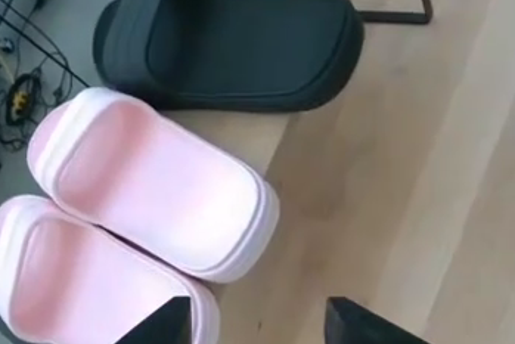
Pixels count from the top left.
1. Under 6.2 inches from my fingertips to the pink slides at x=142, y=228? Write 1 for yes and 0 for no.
0
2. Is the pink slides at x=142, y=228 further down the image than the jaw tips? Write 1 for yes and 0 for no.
0
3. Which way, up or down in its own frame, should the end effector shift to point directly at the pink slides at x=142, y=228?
down
